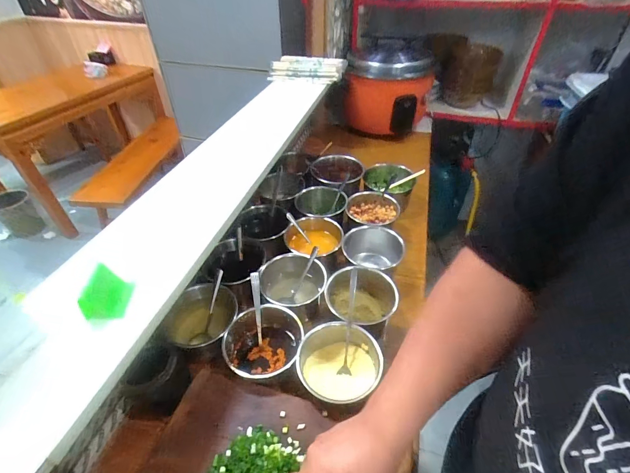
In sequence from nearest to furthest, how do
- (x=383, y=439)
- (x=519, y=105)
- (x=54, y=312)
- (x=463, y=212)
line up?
(x=383, y=439), (x=54, y=312), (x=519, y=105), (x=463, y=212)

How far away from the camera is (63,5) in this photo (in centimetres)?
192.8

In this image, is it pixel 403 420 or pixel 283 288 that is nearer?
pixel 403 420

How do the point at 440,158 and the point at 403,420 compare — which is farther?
the point at 440,158

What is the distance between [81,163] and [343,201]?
2336 mm

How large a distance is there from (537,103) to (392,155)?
1.953 feet

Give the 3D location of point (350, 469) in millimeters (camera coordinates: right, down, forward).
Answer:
(36, 236, 335)

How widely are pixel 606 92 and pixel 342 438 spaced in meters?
0.398

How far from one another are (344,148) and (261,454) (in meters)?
0.988

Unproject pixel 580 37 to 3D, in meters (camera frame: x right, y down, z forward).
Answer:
(1.046, -0.782, 1.299)

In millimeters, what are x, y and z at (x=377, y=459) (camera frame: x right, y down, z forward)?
(63, 225, 333)

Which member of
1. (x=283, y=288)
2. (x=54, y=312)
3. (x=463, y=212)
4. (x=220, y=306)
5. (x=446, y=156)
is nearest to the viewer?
(x=54, y=312)

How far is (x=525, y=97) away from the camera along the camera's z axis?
1298mm

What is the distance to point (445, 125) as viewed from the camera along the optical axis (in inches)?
60.62

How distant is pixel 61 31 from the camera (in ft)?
6.362

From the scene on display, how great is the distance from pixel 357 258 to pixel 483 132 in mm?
1175

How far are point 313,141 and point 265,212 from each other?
51.9 cm

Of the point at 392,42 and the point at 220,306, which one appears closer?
the point at 220,306

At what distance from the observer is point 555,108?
124.6 centimetres

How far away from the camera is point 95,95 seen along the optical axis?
1911mm

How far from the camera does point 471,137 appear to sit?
1.583 metres

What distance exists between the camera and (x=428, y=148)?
1231 millimetres

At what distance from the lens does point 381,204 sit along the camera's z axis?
0.842 m
